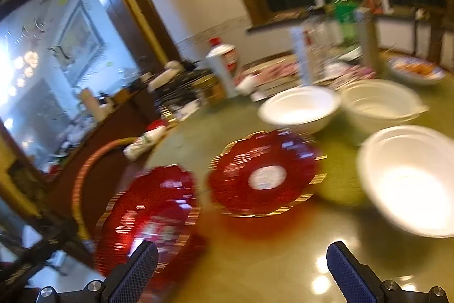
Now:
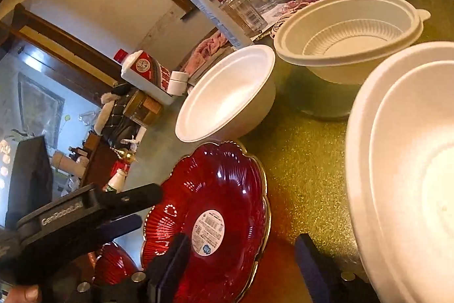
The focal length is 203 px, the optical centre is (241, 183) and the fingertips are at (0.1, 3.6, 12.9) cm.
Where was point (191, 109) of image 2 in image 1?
[270, 106]
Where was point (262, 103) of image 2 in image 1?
[322, 123]
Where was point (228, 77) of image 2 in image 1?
[301, 100]
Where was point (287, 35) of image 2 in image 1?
[347, 92]
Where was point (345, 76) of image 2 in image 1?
[366, 126]
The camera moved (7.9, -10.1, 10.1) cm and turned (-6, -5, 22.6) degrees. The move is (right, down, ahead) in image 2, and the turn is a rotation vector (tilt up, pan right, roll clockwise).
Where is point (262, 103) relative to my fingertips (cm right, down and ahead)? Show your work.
Same point in image 1: (322, 123)
Lens distortion: too large to triangulate
Estimated depth ≈ 16.5 cm
Right of the camera ≈ 1.8 cm
Down from the camera ≈ -7.0 cm
From the fingertips = (right, down, depth) - fingertips = (1.8, -7.0, 16.5) - (0.1, 3.6, 12.9) = (1.7, -10.6, 3.6) cm
Would the fingertips close on that exact spot? no
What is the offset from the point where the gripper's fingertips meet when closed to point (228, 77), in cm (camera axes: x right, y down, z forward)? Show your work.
Same point in image 1: (301, 100)
Lens distortion: too large to triangulate
Estimated depth ≈ 21.5 cm
Right of the camera ≈ -1.5 cm
Down from the camera ≈ -12.5 cm
From the fingertips = (right, down, depth) - fingertips = (-1.5, -12.5, 21.5) - (0.1, 3.6, 12.9) = (-1.6, -16.1, 8.6) cm
Would the fingertips close on that exact spot? no
